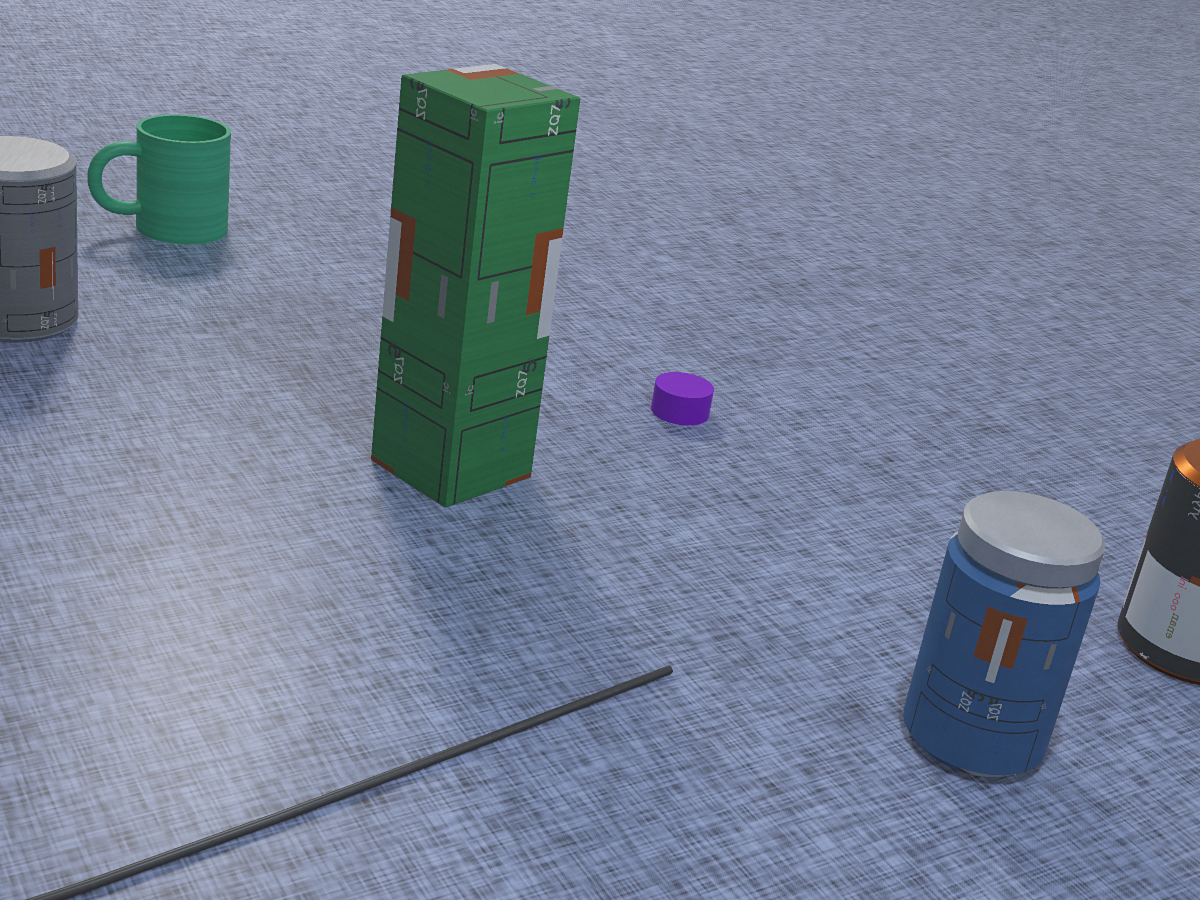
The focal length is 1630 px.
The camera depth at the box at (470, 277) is 0.831 m.
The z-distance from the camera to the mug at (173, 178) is 1.157 m.
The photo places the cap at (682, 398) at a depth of 1.017 m.
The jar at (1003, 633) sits 0.702 m from the camera.
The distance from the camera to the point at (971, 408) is 1.109 m.
